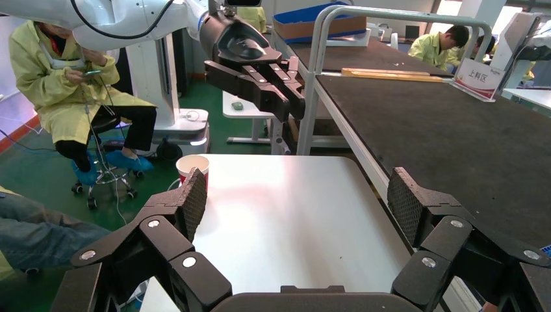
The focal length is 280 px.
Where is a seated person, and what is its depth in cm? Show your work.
Location: (72, 85)
Edge pixels: (42, 124), (115, 61)
Apparent size = √((115 − 42)² + (124 − 61)²) = 96 px
Real size ≈ 53.4 cm
Distance = focal length × real size / apparent size = 280 × 53.4 / 96 = 155.8 cm
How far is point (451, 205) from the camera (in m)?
0.112
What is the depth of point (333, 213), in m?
0.782
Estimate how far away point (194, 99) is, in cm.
346.7
